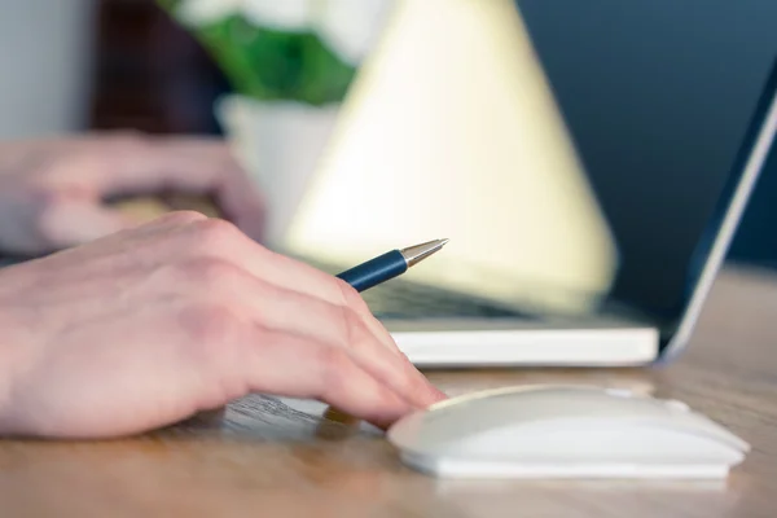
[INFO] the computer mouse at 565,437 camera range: 463 mm
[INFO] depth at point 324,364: 490 mm
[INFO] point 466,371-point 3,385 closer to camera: point 3,385
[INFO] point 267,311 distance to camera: 491 mm
